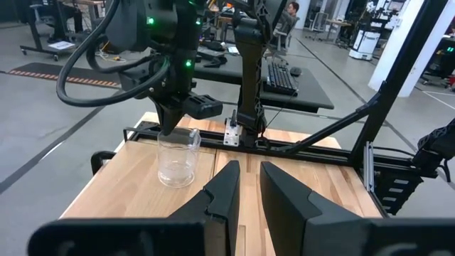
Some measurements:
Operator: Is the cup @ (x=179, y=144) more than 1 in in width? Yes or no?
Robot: yes
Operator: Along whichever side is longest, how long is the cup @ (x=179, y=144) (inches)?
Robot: 4.3
